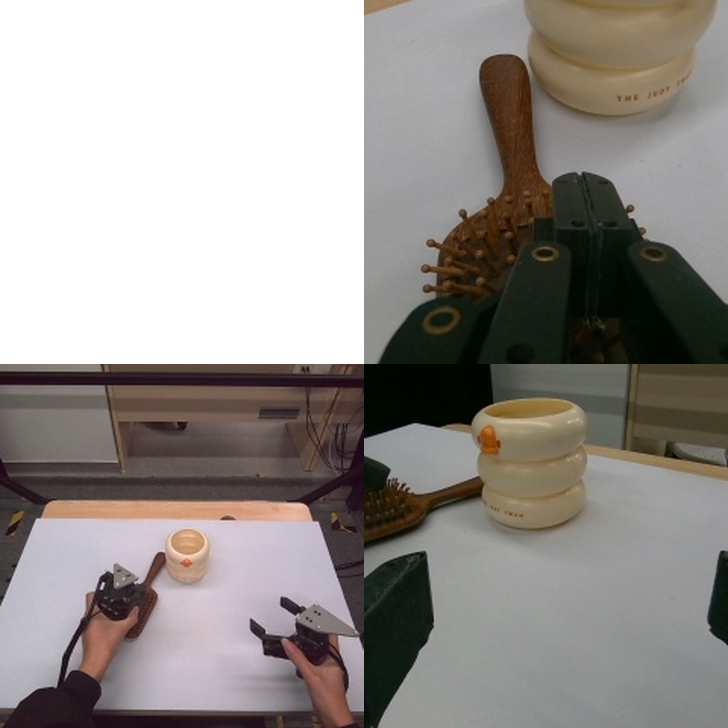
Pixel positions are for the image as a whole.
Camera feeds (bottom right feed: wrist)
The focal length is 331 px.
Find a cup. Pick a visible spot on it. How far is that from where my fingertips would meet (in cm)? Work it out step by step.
Where the fingertips would meet: at (568, 565), depth ≈ 11.2 cm
Cup: at (529, 461), depth ≈ 26.9 cm
Forward = object depth - fingertip depth = 26.9 - 11.2 = 15.7 cm
Right of the fingertips ≈ -1.9 cm
Down from the fingertips ≈ -7.5 cm
Straight-line distance = sqrt(forward^2 + right^2 + down^2) = sqrt(15.7^2 + (-1.9)^2 + (-7.5)^2) = 17.5 cm
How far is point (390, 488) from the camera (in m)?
0.320
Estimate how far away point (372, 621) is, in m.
0.064
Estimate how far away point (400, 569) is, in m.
0.080
